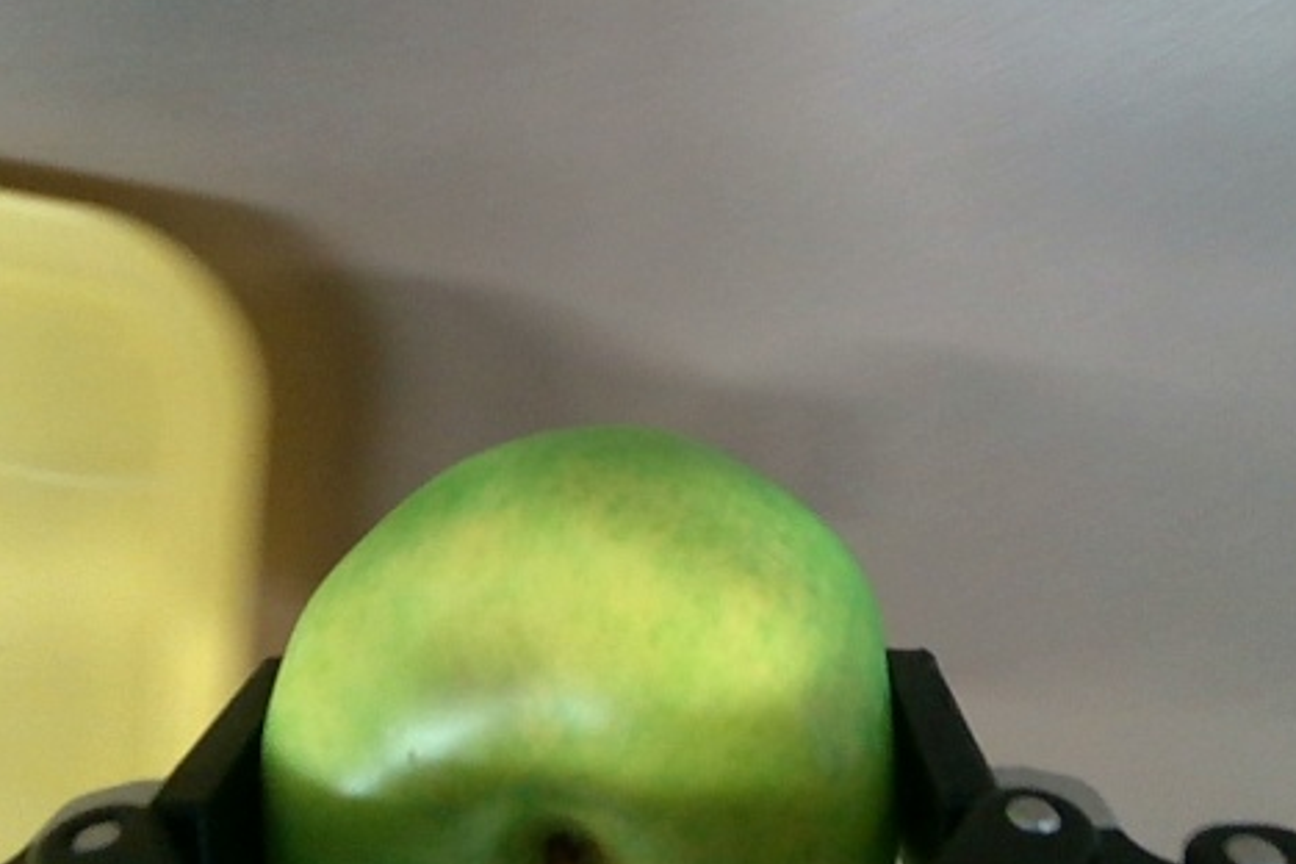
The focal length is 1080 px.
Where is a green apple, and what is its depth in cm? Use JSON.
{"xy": [580, 715], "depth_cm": 10.7}
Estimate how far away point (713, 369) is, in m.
0.232
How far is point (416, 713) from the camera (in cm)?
10.8
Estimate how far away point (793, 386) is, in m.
0.232
